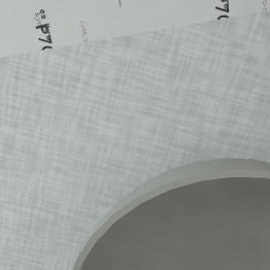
### How far is the bowl located at (204,259) from the spot at (134,147)?
(A) 1.1in (B) 3.0in (C) 1.8in
B

### What's the camera depth reading for the bowl located at (204,259)?
(A) 9.4in (B) 75.6in (C) 18.8in (D) 37.7in
A

### How far does the spot at (110,145) lie from the point of view of this shot?
(A) 8.7in (B) 4.4in
A

### Compute the norm of the vector from the spot at (62,20) to the spot at (212,78).
(A) 4.8in (B) 3.0in (C) 7.6in (D) 12.0in
B

### is the spot at (98,182) further away than 22in from cam
(A) Yes (B) No
B

